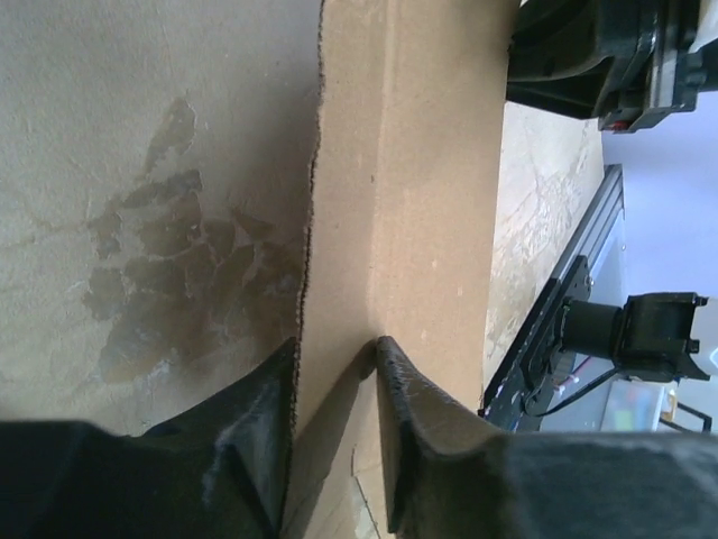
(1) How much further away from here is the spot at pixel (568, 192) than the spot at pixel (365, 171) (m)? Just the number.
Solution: 0.400
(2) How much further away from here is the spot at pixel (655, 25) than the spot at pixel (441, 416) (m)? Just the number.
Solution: 0.059
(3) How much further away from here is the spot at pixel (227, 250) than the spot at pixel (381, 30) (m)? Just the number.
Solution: 0.073
